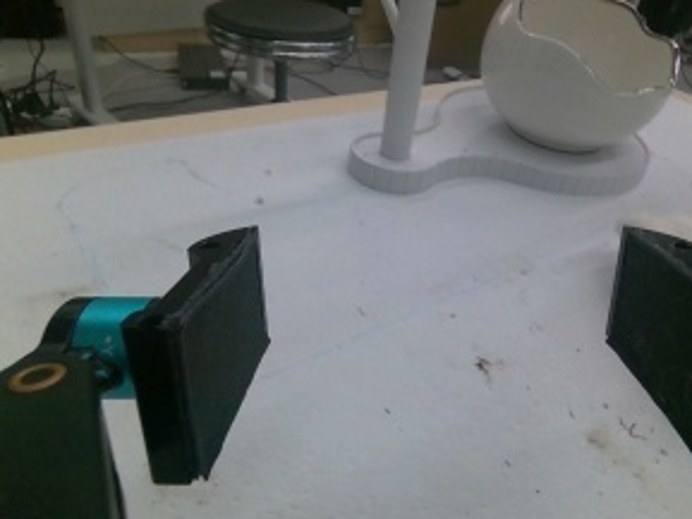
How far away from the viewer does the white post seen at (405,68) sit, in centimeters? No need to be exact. Maybe 30 centimeters.
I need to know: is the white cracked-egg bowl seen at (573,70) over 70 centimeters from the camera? No
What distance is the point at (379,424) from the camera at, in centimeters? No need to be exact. Roughly 19 centimeters.
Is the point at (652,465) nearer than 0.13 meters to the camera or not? No
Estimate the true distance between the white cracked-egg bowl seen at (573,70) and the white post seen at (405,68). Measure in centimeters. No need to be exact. I'd say 11 centimeters.
